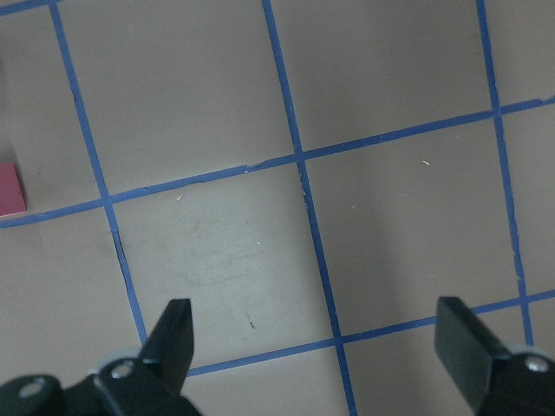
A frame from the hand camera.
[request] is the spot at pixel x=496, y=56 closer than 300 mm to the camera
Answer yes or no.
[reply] no
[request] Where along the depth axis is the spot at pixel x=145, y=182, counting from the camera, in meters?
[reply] around 0.490 m
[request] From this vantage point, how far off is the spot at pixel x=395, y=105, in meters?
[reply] around 0.480 m
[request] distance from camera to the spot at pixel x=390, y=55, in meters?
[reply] around 0.472 m
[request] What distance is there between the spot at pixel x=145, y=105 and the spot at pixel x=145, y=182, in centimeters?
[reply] around 9.1 cm
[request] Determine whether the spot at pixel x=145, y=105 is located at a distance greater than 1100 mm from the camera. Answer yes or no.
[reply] no
